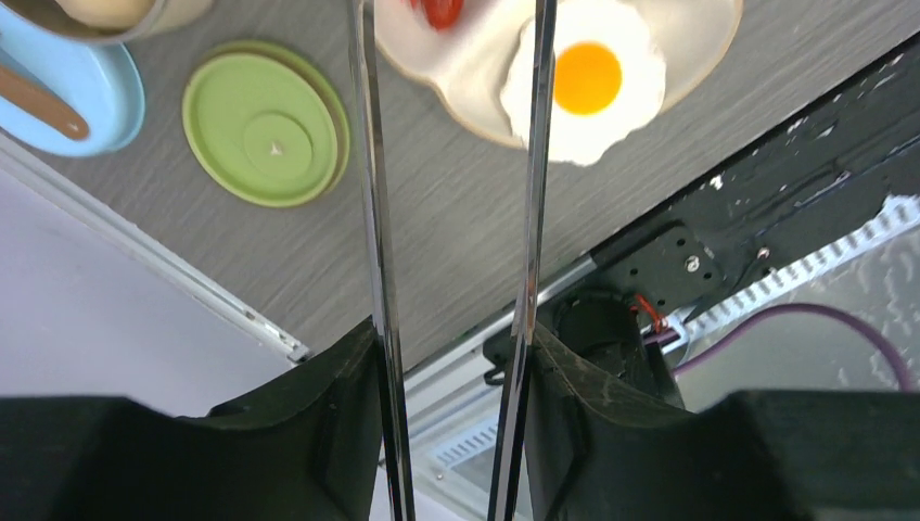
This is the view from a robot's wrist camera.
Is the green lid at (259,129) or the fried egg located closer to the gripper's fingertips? the fried egg
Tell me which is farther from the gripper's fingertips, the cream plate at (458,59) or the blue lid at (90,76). the blue lid
